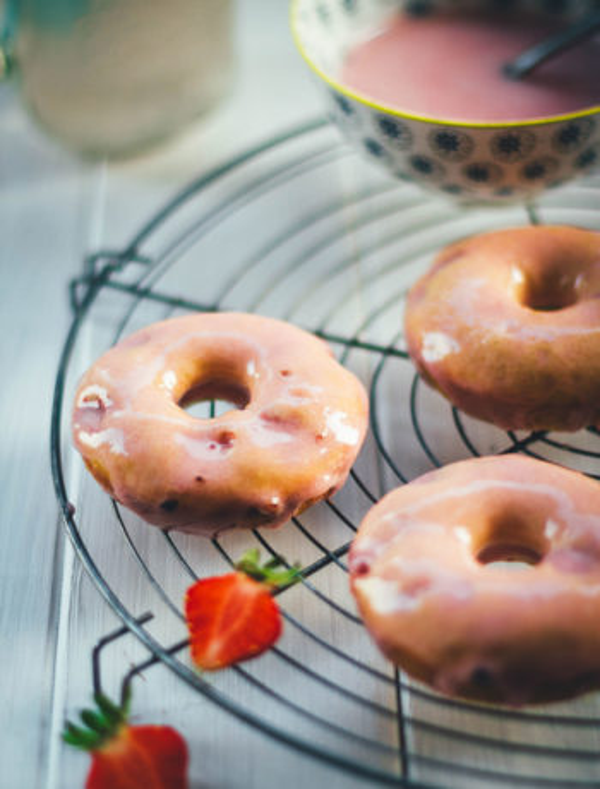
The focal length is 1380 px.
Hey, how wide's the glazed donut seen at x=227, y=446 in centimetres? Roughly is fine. About 8 centimeters across.
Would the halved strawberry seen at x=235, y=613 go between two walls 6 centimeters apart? Yes.
